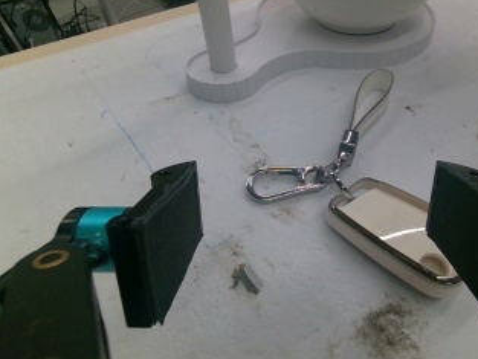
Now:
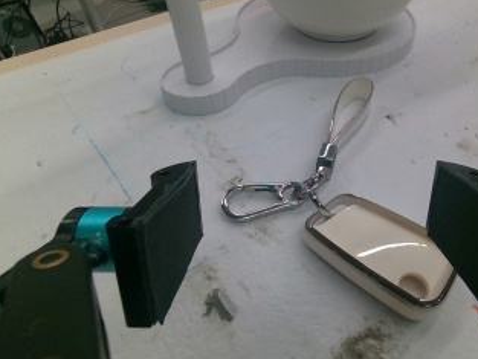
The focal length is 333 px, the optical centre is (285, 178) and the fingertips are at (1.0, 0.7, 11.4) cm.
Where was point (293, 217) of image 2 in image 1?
[316, 199]
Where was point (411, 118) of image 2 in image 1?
[430, 109]
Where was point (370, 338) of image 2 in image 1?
[391, 313]
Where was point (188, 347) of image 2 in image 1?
[217, 316]
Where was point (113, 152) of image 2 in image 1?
[140, 134]
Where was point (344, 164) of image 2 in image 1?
[365, 151]
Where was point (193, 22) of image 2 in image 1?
[219, 12]
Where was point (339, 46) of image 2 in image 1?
[359, 39]
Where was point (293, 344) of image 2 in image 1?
[317, 317]
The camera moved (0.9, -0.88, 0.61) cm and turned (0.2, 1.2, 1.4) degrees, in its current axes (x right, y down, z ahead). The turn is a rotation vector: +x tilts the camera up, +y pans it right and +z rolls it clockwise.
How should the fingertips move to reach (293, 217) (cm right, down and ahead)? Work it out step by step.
Match in image 1: (316, 199)
Lens distortion: small
With the camera's turn undone = (316, 199) rotated by (-0.2, -1.2, -1.4) degrees = (310, 199)
Shift in y = 199 − 217 = -18 px
Pixels from centre = 199 − 178 = 21 px
Depth = (focal length × move down − pixels from centre × move ahead) / shift = (333 × (-0.88) − 21 × 0.61) / (-18) = (-293.04 − 12.81) / (-18) = -305.85 / (-18) = 17.0 cm
Right of the camera = (x − centre x) × depth / focal length = (293 − 285) × 17.0 / 333 = 0.4 cm
Down from the camera = (y − centre y) × depth / focal length = (217 − 178) × 17.0 / 333 = 2.0 cm
Offset = (right, down, depth) − fingertips = (0.4, 2.0, 17.0) − (1.0, 0.7, 11.4) = (-0.6, 1.3, 5.6) cm
Between the fingers? no
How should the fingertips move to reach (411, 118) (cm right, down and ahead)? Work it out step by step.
Match in image 1: (430, 109)
Lens distortion: small
With the camera's turn undone = (430, 109) rotated by (-0.2, -1.2, -1.4) degrees = (420, 107)
Shift in y = 107 − 118 = -11 px
Pixels from centre = 107 − 178 = -71 px
Depth = (focal length × move down − pixels from centre × move ahead) / shift = (333 × (-0.88) − (-71) × 0.61) / (-11) = (-293.04 − (-43.31)) / (-11) = -249.73 / (-11) = 22.7 cm
Right of the camera = (x − centre x) × depth / focal length = (411 − 285) × 22.7 / 333 = 8.6 cm
Down from the camera = (y − centre y) × depth / focal length = (118 − 178) × 22.7 / 333 = -4.1 cm
Offset = (right, down, depth) − fingertips = (8.6, -4.1, 22.7) − (1.0, 0.7, 11.4) = (7.6, -4.8, 11.3) cm
Between the fingers? no
